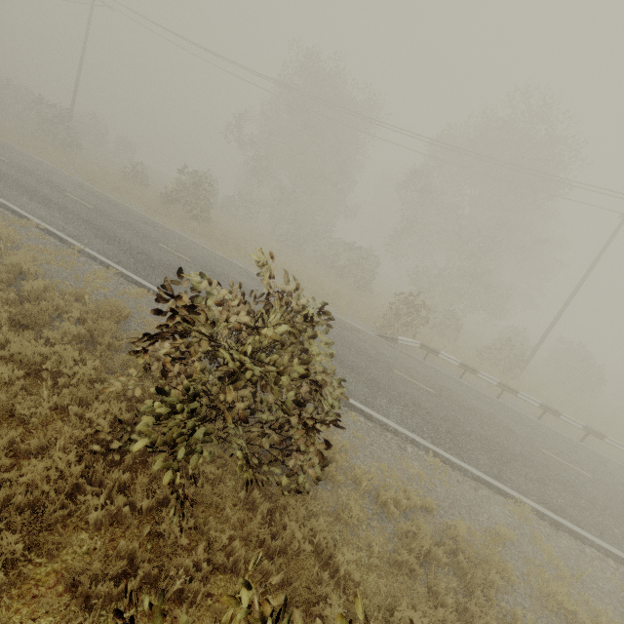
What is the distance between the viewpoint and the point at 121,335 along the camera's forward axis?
7.60 m

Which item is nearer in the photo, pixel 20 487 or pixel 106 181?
pixel 20 487

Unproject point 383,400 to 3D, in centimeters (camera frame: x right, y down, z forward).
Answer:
(225, 277, 979)

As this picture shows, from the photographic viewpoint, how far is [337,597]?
425 cm

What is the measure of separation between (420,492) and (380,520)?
1436mm

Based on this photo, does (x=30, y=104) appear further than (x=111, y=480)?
Yes

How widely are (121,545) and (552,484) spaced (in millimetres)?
11334

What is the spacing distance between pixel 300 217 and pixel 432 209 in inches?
552

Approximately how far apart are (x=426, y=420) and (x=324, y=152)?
23.6m

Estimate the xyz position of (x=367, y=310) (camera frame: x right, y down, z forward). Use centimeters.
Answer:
(355, -9, 2011)

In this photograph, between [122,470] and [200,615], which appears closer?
[200,615]

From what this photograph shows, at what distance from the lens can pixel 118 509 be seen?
166 inches

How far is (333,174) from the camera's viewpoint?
26609 millimetres

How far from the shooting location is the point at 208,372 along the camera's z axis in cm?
518

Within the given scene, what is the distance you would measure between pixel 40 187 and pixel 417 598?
20.0m

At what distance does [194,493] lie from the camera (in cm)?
466

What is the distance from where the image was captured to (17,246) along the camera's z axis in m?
9.36

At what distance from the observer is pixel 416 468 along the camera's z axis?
25.3 ft

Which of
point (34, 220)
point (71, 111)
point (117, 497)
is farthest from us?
point (71, 111)

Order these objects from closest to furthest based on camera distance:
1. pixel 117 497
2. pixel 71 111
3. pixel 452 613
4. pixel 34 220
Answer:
pixel 117 497, pixel 452 613, pixel 34 220, pixel 71 111

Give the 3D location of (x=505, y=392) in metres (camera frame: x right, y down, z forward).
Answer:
(10.42, 4.33, 16.80)

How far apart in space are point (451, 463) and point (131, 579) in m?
7.60

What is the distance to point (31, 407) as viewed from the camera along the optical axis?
5.04 meters
